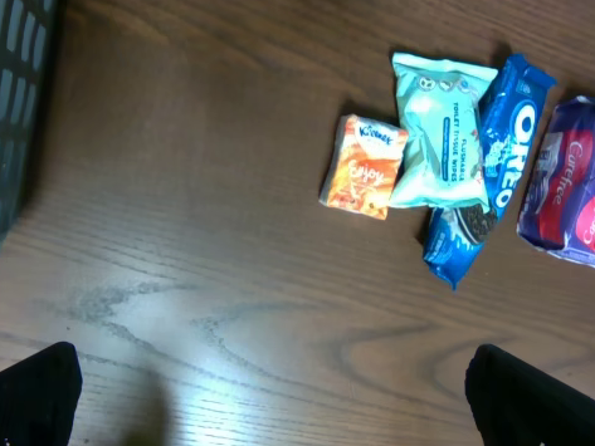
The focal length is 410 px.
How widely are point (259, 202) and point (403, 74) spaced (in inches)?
5.98

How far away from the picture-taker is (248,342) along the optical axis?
346 mm

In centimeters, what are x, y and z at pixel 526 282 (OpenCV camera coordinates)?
(21.6, 5.6, 39.9)

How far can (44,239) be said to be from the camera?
300mm

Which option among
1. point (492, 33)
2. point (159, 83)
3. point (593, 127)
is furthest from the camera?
point (492, 33)

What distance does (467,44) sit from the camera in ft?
1.17

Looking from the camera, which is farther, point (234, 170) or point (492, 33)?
point (492, 33)

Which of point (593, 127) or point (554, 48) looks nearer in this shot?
point (593, 127)

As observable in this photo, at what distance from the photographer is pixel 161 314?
32.7cm

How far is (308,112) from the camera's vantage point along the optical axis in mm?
332

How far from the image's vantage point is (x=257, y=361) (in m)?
0.35

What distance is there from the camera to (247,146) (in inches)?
12.79

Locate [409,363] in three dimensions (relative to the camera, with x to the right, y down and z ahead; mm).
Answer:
(102, 130, 382)

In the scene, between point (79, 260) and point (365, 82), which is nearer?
point (79, 260)

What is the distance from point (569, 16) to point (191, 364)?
44.7cm

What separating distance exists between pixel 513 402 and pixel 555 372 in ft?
1.36

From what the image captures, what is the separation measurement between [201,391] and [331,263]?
155 mm

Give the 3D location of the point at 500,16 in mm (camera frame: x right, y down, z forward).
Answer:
(173, -177, 359)

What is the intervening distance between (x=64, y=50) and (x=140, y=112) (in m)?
0.07

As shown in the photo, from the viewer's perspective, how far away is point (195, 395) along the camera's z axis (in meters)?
0.34

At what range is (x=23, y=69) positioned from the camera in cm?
21.9

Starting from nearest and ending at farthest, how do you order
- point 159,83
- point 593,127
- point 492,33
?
point 159,83, point 593,127, point 492,33

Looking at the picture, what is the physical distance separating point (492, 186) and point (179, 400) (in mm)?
318
